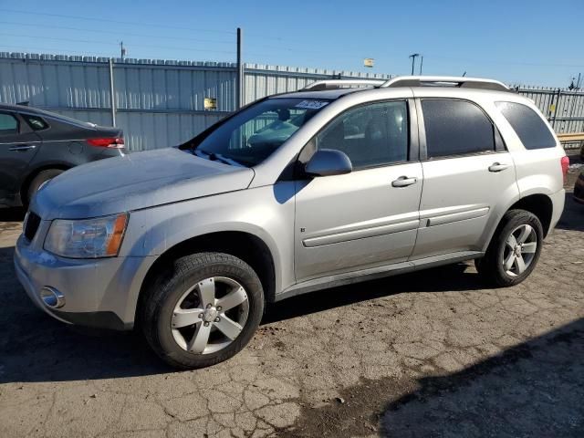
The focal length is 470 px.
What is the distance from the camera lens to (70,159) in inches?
235

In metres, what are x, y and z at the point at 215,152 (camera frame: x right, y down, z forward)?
(-0.60, -0.52, 3.72)

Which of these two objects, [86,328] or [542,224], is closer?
[86,328]

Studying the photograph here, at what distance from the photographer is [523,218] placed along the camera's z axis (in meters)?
4.24

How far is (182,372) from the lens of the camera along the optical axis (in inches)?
117

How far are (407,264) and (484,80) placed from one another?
1.93 meters

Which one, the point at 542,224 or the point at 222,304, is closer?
the point at 222,304

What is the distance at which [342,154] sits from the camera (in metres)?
3.05

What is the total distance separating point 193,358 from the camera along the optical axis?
2.93m

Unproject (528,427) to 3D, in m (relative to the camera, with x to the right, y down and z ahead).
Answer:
(1.29, 1.13, 2.56)

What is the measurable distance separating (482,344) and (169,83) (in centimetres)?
974

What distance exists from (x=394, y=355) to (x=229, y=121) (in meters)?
2.43

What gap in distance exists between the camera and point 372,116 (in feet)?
11.6

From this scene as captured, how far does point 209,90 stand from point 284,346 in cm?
911

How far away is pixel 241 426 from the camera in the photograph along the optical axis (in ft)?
8.22

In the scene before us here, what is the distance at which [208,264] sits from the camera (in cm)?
283

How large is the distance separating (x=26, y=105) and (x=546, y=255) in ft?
23.3

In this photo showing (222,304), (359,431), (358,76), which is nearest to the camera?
(359,431)

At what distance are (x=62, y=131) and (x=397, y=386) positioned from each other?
17.1 feet

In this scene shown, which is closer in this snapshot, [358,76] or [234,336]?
[234,336]

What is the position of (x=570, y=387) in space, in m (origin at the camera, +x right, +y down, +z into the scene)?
(1.74, 1.05, 2.93)

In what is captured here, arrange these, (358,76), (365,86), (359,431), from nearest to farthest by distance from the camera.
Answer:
1. (359,431)
2. (365,86)
3. (358,76)

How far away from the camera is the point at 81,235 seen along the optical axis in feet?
8.70
